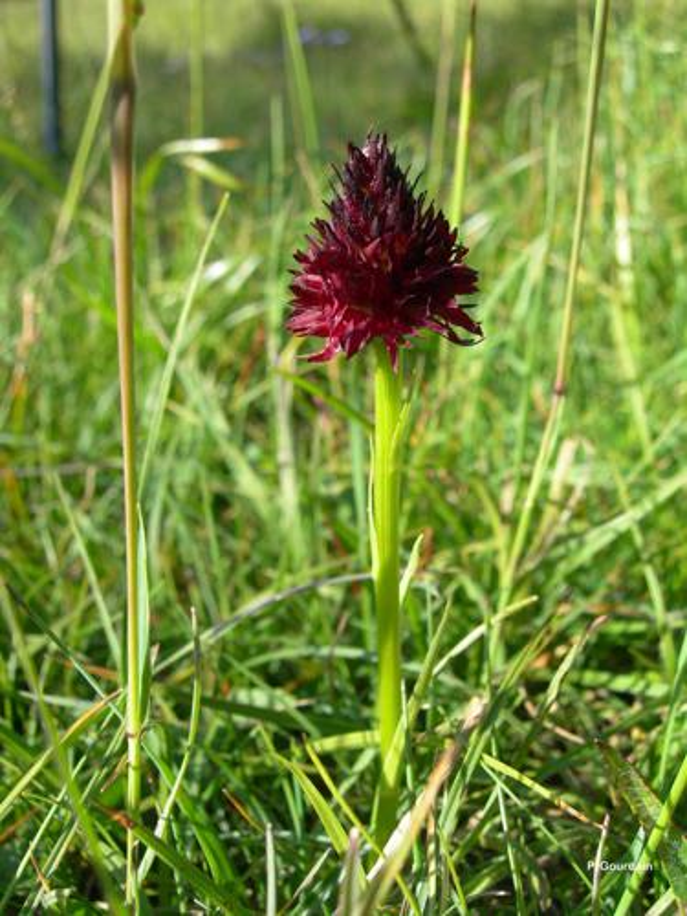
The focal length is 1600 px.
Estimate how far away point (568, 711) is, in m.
0.25
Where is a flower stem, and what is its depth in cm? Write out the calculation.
Location: (387, 577)
Edge pixels: (380, 343), (387, 838)
Size in pixels = √((387 - 380)² + (838 - 343)²) = 495 px
Physical size ≈ 5.8 cm
Distance from the camera = focal length · physical size / size in pixels = 1600 · 5.8 / 495 = 18.7 cm
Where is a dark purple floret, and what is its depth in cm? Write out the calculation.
Location: (380, 264)
Edge pixels: (374, 136), (394, 365)
Size in pixels = √((394 - 374)² + (365 - 136)²) = 230 px
Physical size ≈ 2.5 cm
Distance from the camera = focal length · physical size / size in pixels = 1600 · 2.5 / 230 = 17.4 cm
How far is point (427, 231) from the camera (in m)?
0.18
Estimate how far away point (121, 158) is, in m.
0.15
